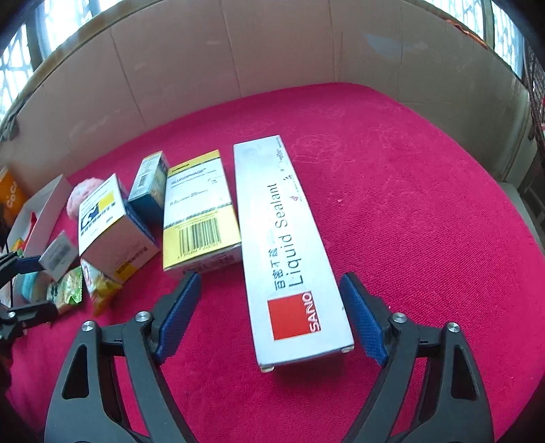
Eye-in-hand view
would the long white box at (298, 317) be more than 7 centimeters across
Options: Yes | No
No

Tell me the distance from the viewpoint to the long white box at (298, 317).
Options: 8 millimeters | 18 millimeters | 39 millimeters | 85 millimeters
85 millimeters

